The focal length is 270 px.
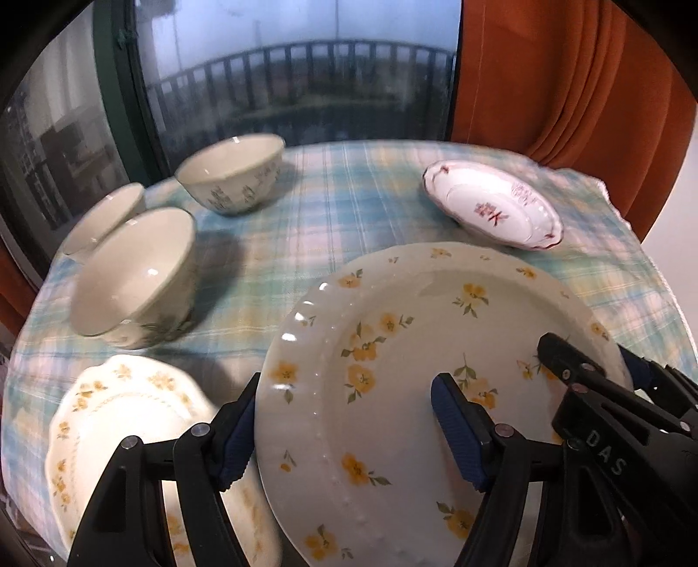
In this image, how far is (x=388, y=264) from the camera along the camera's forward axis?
14.2 centimetres

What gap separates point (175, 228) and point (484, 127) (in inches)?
20.18

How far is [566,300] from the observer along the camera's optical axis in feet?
0.435

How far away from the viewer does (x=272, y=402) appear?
0.306ft

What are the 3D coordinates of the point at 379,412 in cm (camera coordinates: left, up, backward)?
(-1.2, -4.8, -11.3)

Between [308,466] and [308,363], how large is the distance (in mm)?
41

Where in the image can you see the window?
(284, 79)

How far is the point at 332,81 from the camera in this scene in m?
0.414

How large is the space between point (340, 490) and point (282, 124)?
0.634m

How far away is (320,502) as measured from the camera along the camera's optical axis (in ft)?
0.233

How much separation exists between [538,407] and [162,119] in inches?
30.62

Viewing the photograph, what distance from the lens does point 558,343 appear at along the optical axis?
0.370ft

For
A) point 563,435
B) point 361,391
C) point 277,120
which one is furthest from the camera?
point 277,120

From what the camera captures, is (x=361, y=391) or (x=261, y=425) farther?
(x=361, y=391)

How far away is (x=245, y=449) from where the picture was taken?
0.257ft

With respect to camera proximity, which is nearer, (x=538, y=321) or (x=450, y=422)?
(x=450, y=422)

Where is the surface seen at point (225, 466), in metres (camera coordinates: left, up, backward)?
(0.037, -0.048, -0.063)

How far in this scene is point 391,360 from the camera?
12.9 cm
